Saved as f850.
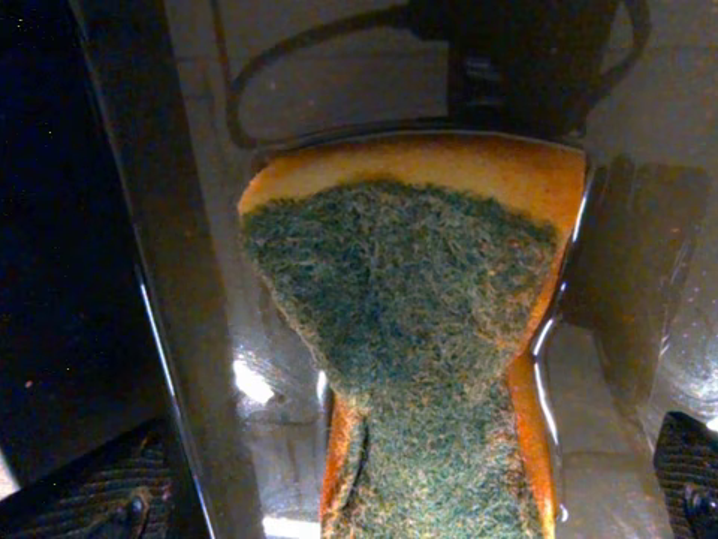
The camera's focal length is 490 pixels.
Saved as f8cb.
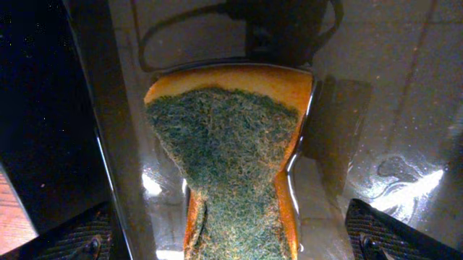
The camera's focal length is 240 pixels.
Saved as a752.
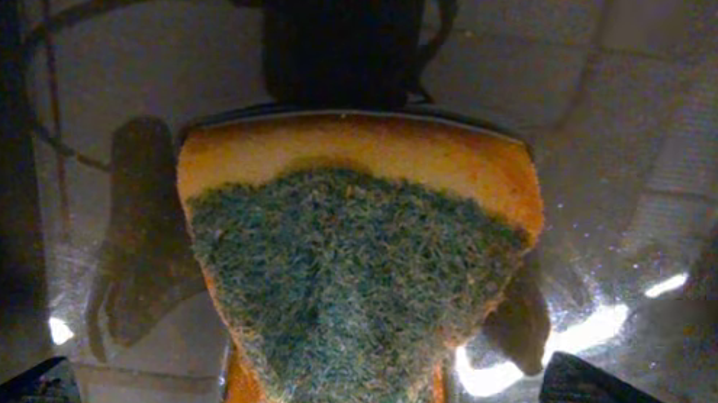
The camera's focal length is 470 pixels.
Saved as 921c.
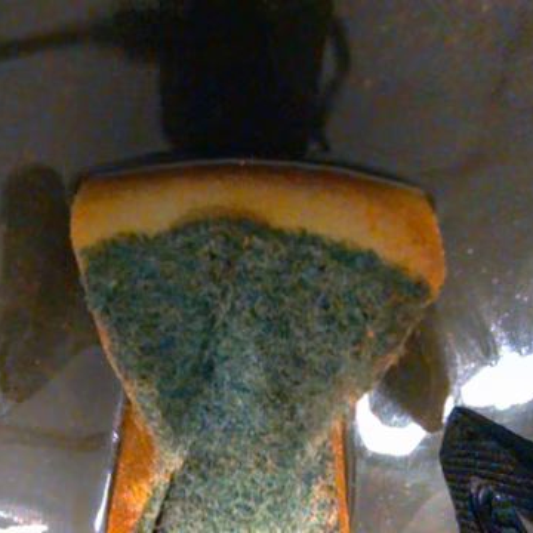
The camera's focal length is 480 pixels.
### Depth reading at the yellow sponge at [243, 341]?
7.6 cm

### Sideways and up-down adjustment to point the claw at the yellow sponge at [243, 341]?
right: 0.7 cm, up: 2.8 cm

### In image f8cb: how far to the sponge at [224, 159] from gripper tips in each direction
left: 0.1 cm, up: 2.4 cm, forward: 0.2 cm

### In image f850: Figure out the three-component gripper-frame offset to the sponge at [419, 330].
right: 0.1 cm, up: 2.5 cm, forward: 0.2 cm

